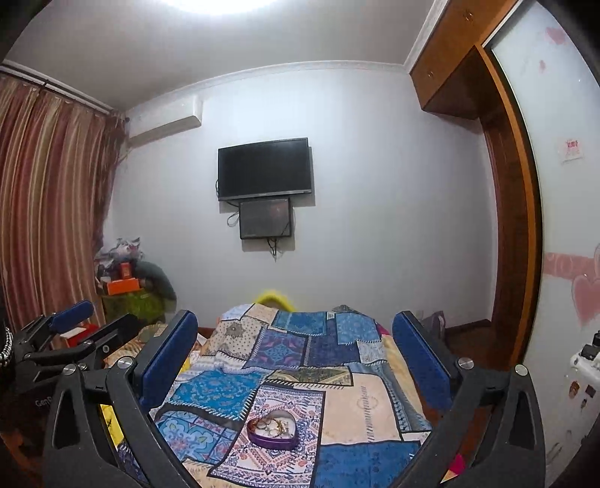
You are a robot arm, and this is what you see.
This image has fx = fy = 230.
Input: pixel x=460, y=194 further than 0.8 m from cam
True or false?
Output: True
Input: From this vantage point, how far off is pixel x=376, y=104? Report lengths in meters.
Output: 1.65 m
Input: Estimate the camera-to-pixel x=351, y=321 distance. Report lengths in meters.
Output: 1.01 m
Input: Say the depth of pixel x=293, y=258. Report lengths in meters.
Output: 1.79 m
